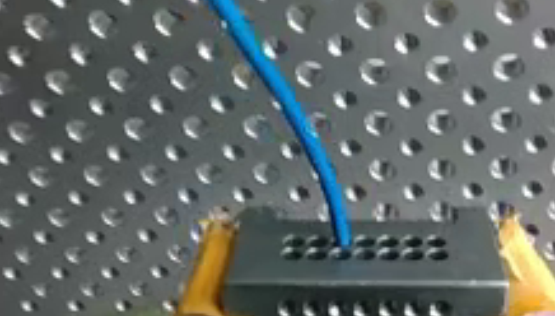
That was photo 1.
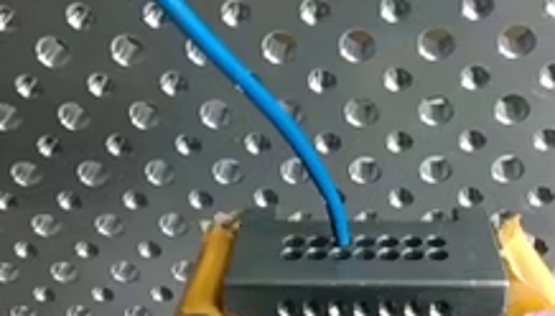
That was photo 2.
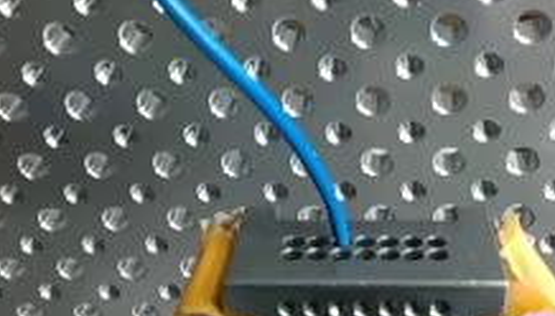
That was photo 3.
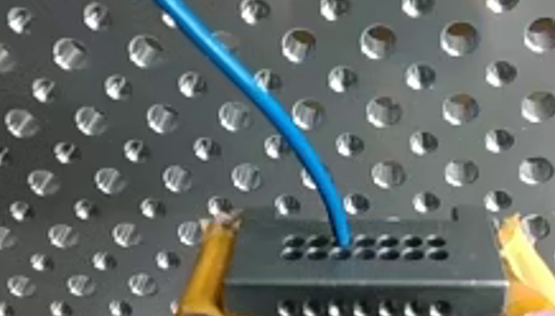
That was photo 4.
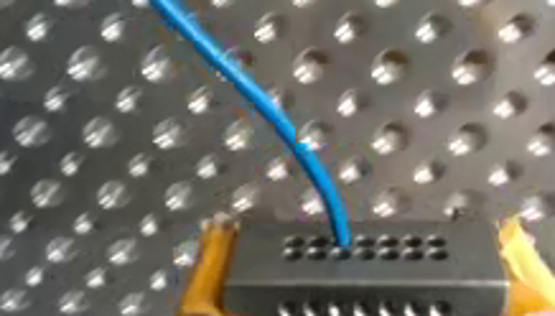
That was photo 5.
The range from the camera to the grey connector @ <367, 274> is 113 millimetres.
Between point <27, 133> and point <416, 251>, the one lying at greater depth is point <27, 133>.
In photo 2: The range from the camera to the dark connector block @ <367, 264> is 114 millimetres.
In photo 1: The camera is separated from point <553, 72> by 224 millimetres.
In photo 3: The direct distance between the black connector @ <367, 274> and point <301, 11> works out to 96 millimetres.
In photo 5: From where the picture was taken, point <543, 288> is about 114 millimetres away.
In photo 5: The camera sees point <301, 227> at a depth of 126 millimetres.
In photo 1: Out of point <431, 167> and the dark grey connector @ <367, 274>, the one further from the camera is point <431, 167>.
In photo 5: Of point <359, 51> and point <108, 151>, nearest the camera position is point <359, 51>.
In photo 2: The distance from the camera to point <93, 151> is 228 millimetres.
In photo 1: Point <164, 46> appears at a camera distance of 238 millimetres.
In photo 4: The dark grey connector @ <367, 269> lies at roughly 113 millimetres from the camera.
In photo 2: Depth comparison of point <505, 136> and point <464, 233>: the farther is point <505, 136>.
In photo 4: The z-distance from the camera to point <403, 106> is 199 millimetres.
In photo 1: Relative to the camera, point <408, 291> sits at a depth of 109 millimetres.
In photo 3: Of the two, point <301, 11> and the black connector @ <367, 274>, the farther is point <301, 11>.
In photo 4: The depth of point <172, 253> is 241 millimetres.
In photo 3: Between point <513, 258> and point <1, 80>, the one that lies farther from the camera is point <1, 80>.
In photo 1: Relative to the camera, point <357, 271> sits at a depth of 112 millimetres.
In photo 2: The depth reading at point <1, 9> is 205 millimetres.
